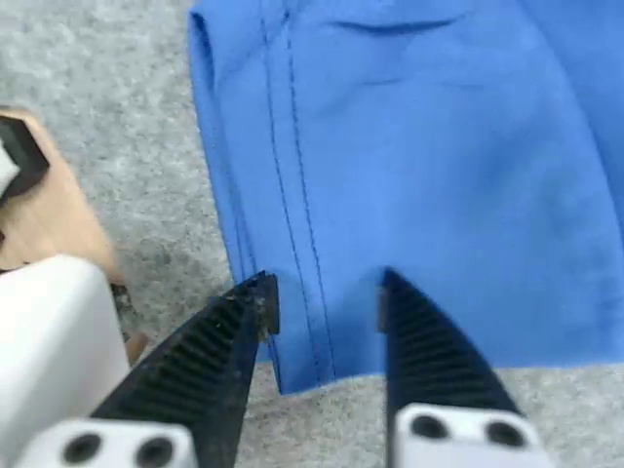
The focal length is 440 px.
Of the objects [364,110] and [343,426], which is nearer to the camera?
[364,110]

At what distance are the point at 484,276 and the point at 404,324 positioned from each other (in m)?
0.045

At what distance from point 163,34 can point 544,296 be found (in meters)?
0.131

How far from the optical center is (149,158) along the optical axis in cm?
11.7

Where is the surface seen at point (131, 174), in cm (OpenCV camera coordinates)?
(-4.7, -1.5, 11.8)

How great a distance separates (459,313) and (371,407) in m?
0.050

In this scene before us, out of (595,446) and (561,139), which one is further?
(595,446)

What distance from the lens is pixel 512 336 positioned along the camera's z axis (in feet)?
0.467

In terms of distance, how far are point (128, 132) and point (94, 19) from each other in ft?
0.087

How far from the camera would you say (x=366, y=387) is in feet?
0.514

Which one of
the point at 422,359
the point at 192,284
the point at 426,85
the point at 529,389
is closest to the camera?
the point at 422,359

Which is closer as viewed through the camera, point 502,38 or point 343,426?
point 502,38

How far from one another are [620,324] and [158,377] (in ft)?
0.459

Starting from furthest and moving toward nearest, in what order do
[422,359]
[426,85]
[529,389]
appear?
1. [529,389]
2. [426,85]
3. [422,359]

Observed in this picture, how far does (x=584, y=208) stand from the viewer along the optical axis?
0.419 feet

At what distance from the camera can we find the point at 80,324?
8.8cm

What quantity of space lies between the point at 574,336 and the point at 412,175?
3.05 inches

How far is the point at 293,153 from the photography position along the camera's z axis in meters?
0.118

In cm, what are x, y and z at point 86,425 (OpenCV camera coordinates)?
(-3.7, 3.3, 7.4)

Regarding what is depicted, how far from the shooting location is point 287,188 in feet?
0.401

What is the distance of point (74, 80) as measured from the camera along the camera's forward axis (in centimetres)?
10.8

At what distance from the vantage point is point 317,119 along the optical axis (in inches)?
4.52

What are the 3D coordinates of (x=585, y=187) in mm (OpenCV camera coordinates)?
(78, -12, 125)
